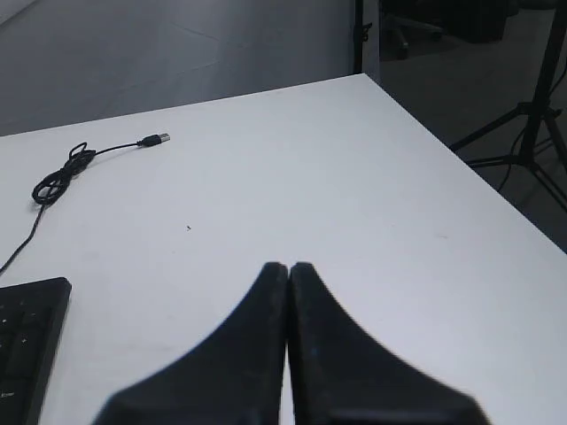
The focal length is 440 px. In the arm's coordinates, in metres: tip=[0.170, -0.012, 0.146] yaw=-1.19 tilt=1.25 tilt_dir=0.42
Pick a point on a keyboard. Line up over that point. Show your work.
Keyboard: pixel (27, 345)
Going straight down, the gripper lands: below the picture
Offset right in the picture: about -0.189 m
Offset up in the picture: about 0.097 m
Picture right, in the arm's axes = (cos(yaw), sin(yaw)) = (cos(-1.19), sin(-1.19)) = (0.372, -0.928)
Picture up, in the arm's axes = (-sin(yaw), cos(yaw)) = (0.928, 0.372)
Move = offset right * picture right + offset up * picture up = -0.189 * (0.372, -0.928) + 0.097 * (0.928, 0.372) = (0.020, 0.211) m
Goal = tip + move = (0.170, -0.012) + (0.020, 0.211) = (0.190, 0.199) m
Length of the move = sqrt(0.020^2 + 0.211^2) = 0.212 m
Already lined up (within 0.02 m)? 0.212 >= 0.02, so no
